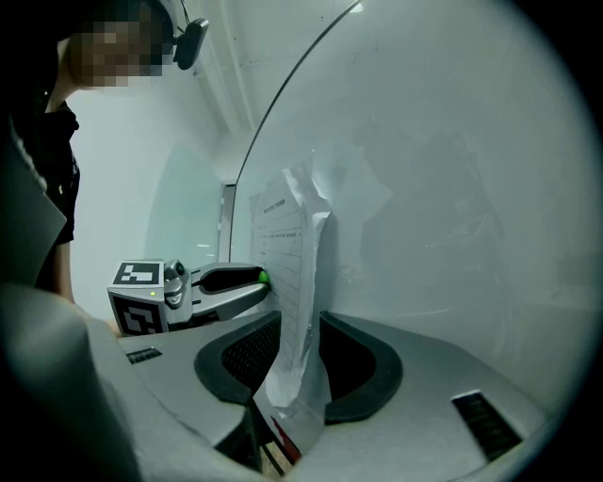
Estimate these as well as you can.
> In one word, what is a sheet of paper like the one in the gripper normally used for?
Writing
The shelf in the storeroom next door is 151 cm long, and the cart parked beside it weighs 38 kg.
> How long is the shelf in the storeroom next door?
The shelf in the storeroom next door is 151 cm long.
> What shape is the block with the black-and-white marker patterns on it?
Roughly a cube
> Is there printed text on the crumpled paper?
Yes, the paper has lines of print on it.
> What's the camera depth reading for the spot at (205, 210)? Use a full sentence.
Relative to the camera, the spot at (205, 210) sits at a depth of 141.8 centimeters.
